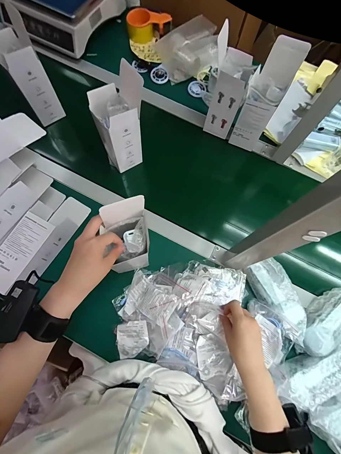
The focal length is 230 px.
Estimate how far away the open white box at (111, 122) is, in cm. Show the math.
Endpoints: (122, 58), (120, 173)
Actual span ≈ 26.6 cm
Apparent span = √((122 − 120)² + (173 − 58)²) = 115 px
Depth = focal length × actual span ÷ apparent span = 230 × 26.6 ÷ 115 = 53.2 cm
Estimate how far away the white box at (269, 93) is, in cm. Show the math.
Endpoints: (295, 38), (235, 145)
Actual span ≈ 29.7 cm
Apparent span = √((295 − 235)² + (145 − 38)²) = 123 px
Depth = focal length × actual span ÷ apparent span = 230 × 29.7 ÷ 123 = 55.5 cm
